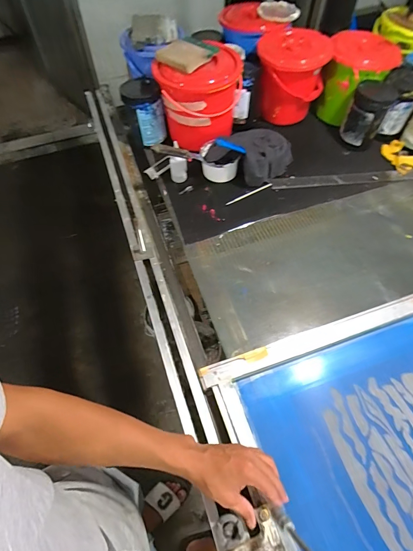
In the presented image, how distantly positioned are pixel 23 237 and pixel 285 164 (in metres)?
1.527

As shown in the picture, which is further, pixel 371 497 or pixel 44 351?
pixel 44 351

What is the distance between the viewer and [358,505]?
0.508 m

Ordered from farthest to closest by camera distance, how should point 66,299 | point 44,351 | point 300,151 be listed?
point 66,299 → point 44,351 → point 300,151

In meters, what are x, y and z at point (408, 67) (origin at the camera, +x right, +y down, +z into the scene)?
(0.560, -0.579, 0.882)

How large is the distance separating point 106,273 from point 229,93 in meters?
1.250

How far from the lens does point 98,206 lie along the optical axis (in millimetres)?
1856

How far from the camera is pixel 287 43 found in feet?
2.841

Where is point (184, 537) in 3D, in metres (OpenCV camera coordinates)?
(-0.075, 0.907, 1.101)

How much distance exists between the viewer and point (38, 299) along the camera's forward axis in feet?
5.056

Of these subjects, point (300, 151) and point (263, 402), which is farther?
point (300, 151)

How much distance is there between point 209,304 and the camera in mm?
707

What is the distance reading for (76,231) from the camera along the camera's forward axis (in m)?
1.817

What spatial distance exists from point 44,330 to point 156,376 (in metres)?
0.559

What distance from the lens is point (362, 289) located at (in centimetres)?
70.8

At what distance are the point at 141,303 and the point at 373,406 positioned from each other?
3.889 feet

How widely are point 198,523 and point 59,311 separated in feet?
3.458

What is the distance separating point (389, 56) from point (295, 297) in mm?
751

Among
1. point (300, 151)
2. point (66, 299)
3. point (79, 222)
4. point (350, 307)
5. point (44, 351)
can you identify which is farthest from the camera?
point (79, 222)

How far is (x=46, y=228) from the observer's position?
1813 millimetres

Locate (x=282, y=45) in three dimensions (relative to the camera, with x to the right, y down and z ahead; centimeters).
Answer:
(20.9, -62.8, 86.7)

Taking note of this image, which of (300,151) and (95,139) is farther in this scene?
(95,139)

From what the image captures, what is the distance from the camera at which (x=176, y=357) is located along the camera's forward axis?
2.082 ft
